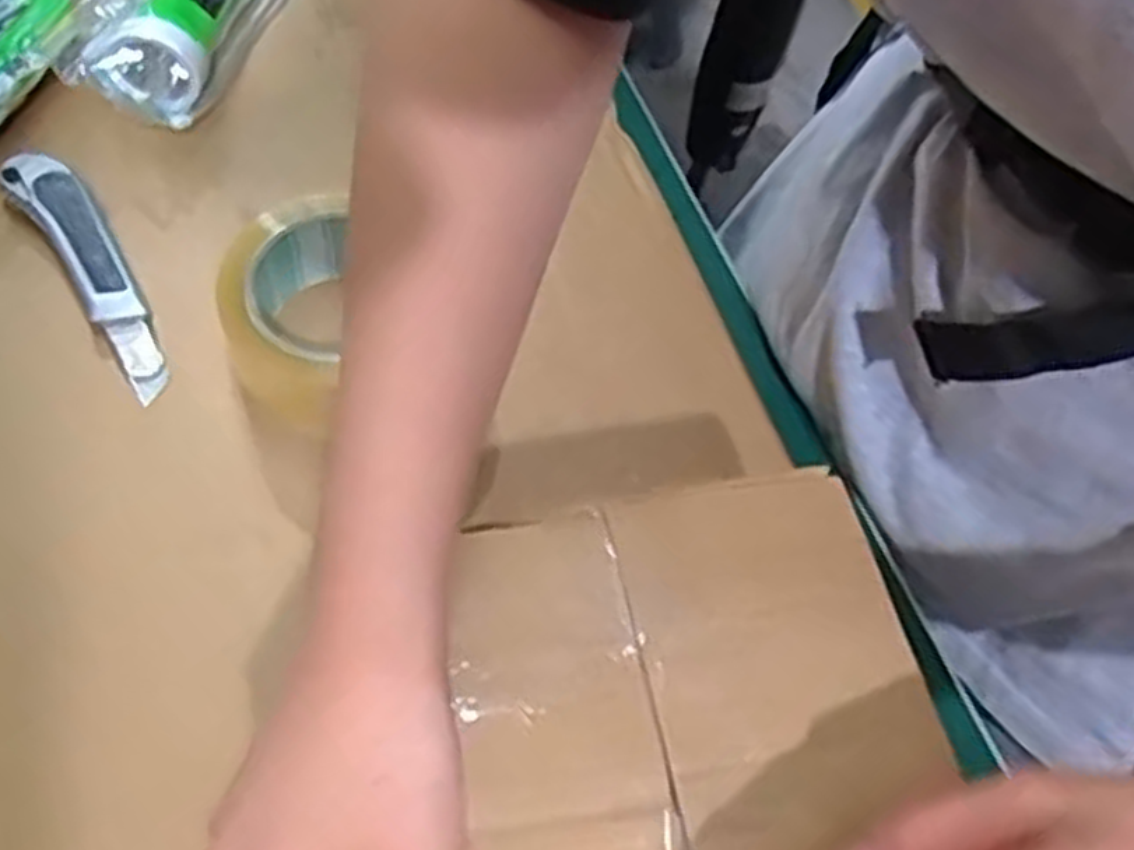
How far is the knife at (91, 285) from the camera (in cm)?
54.3
